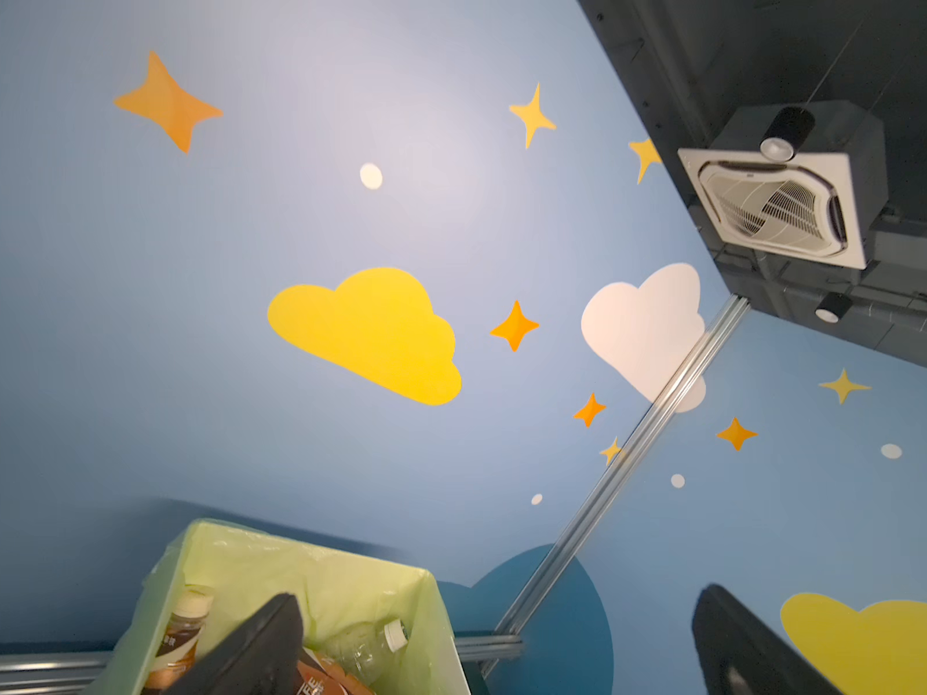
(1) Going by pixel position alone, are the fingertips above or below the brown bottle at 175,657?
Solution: above
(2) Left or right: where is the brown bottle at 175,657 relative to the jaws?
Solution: left
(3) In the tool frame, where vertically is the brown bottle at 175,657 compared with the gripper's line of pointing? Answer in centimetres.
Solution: down 27.6 centimeters
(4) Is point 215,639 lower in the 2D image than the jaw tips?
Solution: yes
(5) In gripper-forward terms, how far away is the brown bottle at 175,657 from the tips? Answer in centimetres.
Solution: 14.0 centimeters
